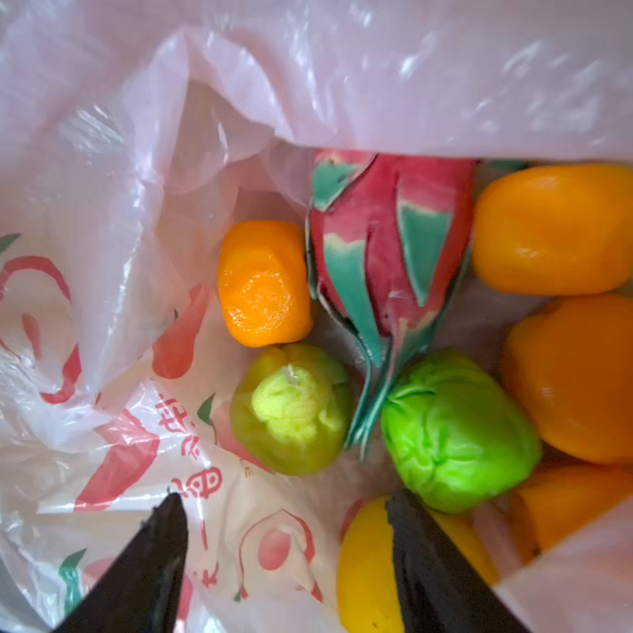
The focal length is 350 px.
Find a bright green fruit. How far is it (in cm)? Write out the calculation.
Pixel: (459, 434)
Endpoints: (400, 476), (505, 393)
Span in pixels = sqrt((505 - 400)^2 + (476 - 393)^2) = 134 px
Real span ≈ 6.2 cm
Distance = focal length * real span / span in pixels = 350 * 6.2 / 134 = 16.2 cm
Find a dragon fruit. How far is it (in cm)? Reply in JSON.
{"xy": [388, 246], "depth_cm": 16.2}
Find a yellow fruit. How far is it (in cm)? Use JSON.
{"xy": [362, 560], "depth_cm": 17.3}
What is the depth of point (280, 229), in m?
0.204
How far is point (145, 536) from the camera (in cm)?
7.5
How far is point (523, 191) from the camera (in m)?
0.160
